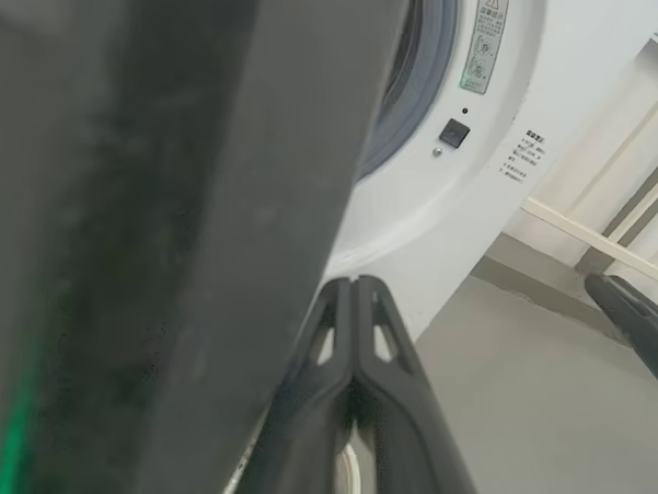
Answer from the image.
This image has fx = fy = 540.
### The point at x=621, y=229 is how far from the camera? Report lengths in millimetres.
1488 mm

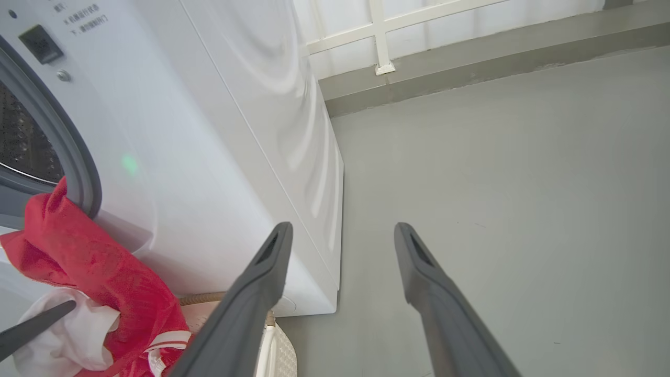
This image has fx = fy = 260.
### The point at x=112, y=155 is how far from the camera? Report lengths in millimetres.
235 mm

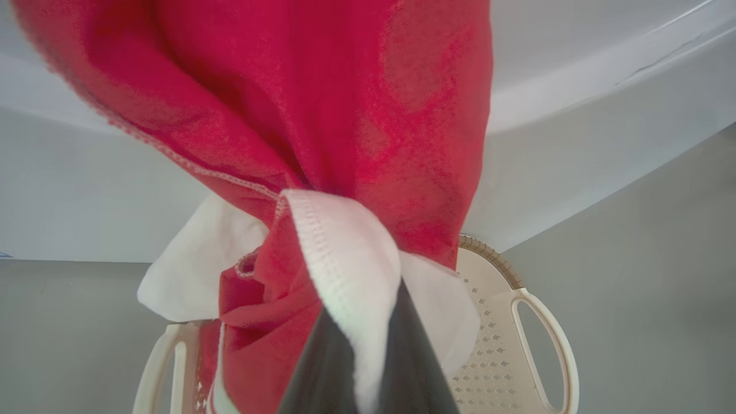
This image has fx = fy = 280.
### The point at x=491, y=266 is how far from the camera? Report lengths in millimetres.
259 mm

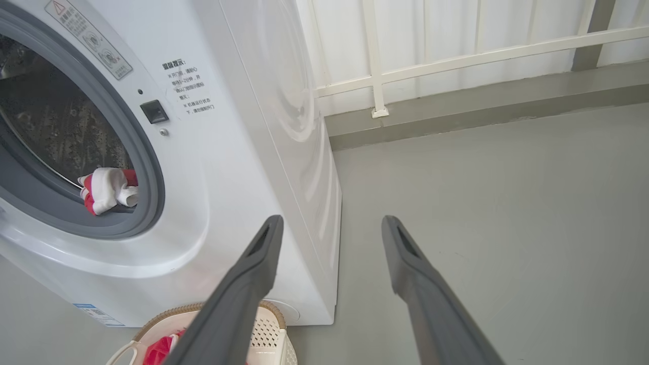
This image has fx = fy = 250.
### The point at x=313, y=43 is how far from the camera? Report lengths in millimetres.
947 mm

